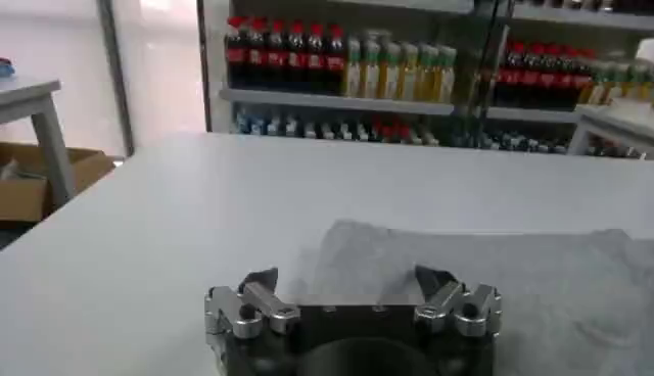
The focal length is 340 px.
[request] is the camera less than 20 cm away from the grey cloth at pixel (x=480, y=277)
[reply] no
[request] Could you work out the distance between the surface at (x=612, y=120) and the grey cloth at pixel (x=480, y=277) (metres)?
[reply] 1.108 m
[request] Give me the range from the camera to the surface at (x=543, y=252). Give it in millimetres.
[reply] 318 mm
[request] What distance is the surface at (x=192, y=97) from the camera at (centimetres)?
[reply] 185.5 cm
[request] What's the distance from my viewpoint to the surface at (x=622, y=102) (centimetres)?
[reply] 108.2 cm
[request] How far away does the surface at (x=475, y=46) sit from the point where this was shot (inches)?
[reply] 46.2 in
